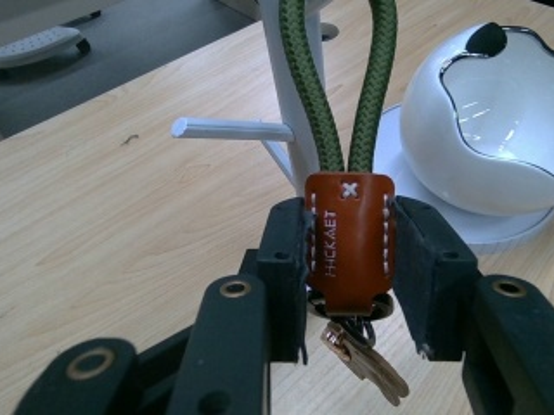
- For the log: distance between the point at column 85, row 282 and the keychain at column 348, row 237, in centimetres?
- 25.9 cm
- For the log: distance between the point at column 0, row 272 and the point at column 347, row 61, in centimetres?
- 38.4 cm
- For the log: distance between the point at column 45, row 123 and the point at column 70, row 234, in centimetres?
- 16.6 cm
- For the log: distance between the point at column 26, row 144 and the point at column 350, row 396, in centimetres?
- 38.8 cm
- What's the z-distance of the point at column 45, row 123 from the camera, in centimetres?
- 41.9 cm
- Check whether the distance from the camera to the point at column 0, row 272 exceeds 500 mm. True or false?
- false
